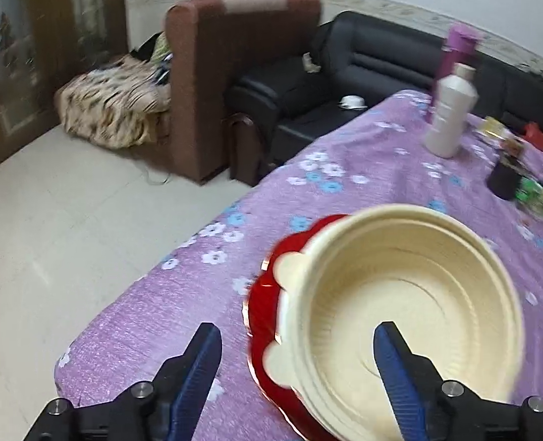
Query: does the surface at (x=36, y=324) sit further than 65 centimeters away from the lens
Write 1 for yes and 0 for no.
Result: 1
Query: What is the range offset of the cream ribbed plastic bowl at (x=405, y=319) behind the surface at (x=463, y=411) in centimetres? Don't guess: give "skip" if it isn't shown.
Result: About 13.2 centimeters
